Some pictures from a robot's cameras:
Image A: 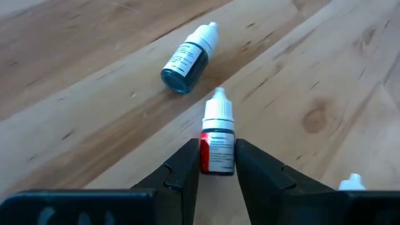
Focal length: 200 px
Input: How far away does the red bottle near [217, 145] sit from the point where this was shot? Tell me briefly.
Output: Somewhere near 4.0 inches.
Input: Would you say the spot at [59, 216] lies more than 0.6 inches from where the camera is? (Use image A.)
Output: Yep
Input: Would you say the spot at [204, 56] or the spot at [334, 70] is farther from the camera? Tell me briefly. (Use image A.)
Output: I'd go with the spot at [334, 70].
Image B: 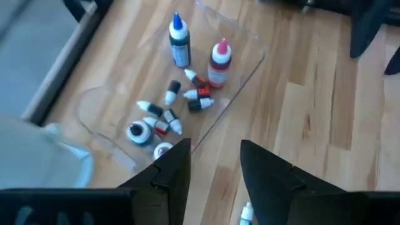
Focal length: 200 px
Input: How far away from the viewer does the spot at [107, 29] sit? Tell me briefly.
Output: Maybe 16.9 inches.
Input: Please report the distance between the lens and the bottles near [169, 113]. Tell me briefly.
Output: 14.1 inches.
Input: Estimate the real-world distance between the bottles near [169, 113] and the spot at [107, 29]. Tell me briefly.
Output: 9.5 inches or so.
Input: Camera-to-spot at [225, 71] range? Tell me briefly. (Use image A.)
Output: About 5.3 inches.
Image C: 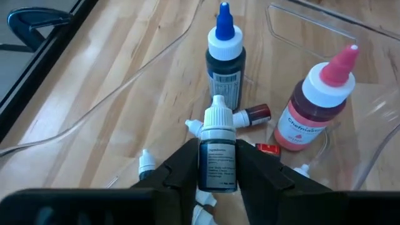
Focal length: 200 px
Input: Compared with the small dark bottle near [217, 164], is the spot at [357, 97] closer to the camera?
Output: Nope
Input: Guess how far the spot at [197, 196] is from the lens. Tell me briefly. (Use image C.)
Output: Maybe 7.1 inches.
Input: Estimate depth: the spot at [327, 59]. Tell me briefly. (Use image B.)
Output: Looks like 16.3 inches.
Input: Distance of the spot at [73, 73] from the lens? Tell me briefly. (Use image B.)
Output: Maybe 15.6 inches.
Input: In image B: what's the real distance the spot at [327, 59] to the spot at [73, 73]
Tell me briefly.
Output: Best guess: 20.3 inches.
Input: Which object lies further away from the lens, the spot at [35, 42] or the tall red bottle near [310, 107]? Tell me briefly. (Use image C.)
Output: The spot at [35, 42] is the farther one.
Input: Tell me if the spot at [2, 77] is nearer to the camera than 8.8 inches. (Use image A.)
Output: Yep
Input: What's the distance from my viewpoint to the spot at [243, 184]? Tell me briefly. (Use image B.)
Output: 13.2 inches or so.
